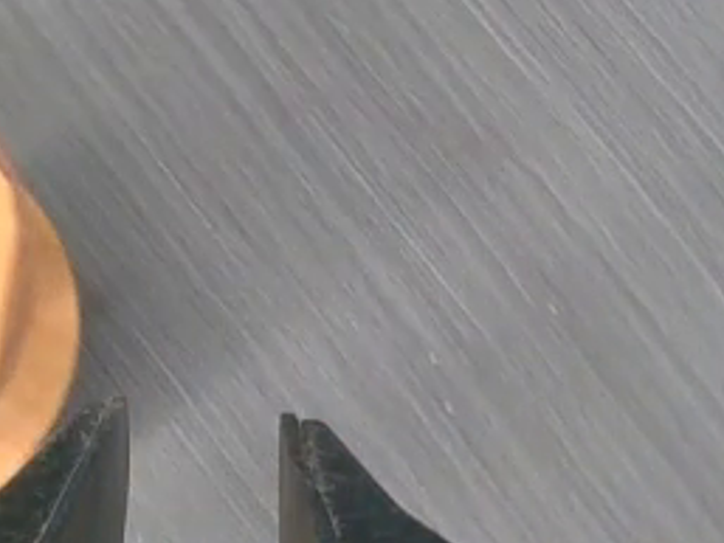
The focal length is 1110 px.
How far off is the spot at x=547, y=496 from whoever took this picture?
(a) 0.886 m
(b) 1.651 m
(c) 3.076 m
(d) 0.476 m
d

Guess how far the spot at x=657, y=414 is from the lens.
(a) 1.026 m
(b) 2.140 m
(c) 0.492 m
c

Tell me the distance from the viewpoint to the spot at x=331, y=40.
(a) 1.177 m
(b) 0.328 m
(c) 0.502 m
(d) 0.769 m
c

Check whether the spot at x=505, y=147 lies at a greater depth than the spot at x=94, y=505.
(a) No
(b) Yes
b

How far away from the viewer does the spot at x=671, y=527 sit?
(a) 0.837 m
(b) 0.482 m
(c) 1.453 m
b

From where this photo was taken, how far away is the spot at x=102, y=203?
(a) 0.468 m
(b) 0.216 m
a

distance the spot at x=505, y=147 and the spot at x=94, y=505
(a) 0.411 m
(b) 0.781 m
a

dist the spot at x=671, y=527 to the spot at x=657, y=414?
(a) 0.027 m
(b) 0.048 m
b

